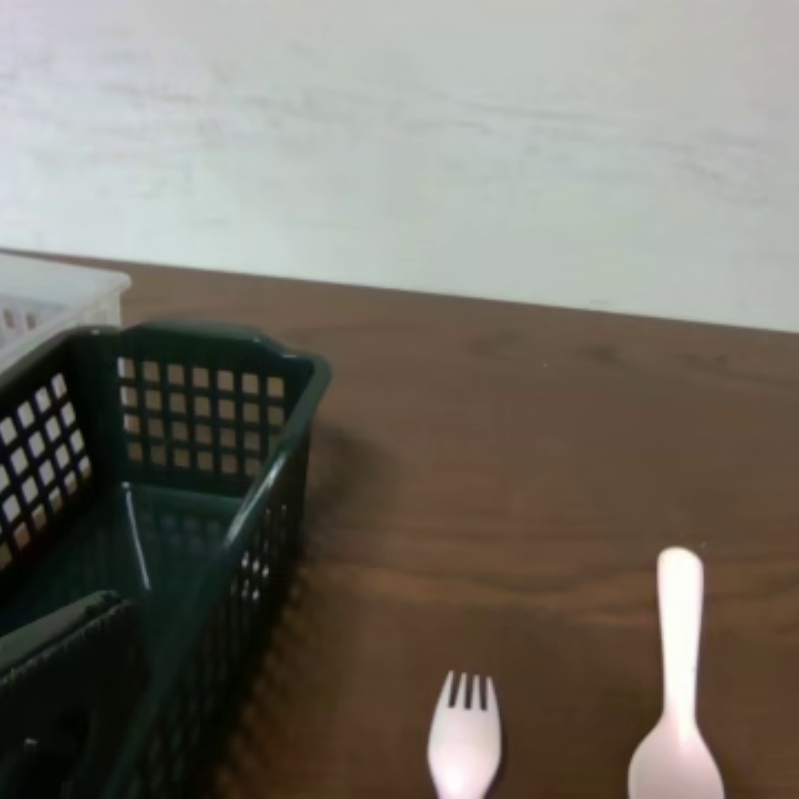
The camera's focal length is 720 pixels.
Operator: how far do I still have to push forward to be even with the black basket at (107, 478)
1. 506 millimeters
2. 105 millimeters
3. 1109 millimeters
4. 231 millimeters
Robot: 4
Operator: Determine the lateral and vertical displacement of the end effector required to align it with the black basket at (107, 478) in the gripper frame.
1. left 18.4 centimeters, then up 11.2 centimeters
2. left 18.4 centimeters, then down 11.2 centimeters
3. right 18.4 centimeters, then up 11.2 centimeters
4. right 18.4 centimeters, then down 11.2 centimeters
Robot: 2
